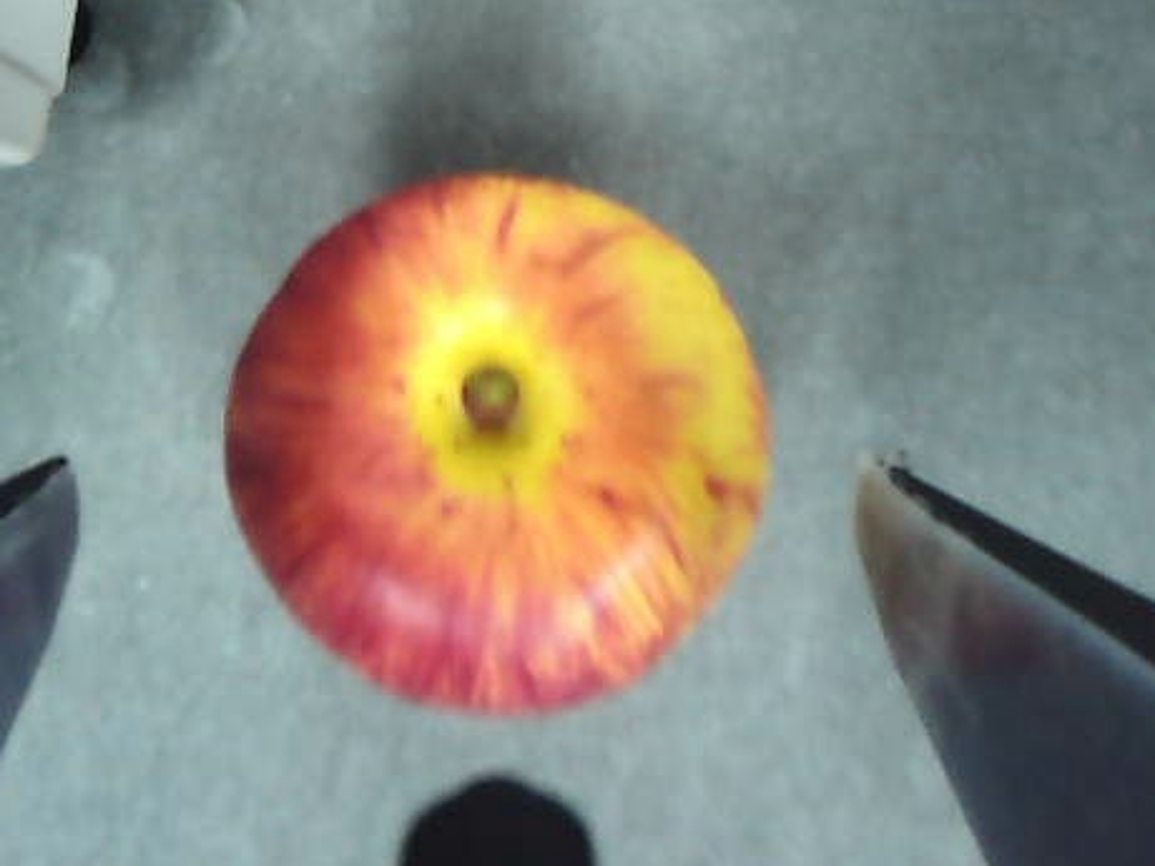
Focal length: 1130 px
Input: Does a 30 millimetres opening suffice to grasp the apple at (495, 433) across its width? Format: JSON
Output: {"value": false}
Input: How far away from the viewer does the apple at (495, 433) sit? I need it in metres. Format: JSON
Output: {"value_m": 0.145}
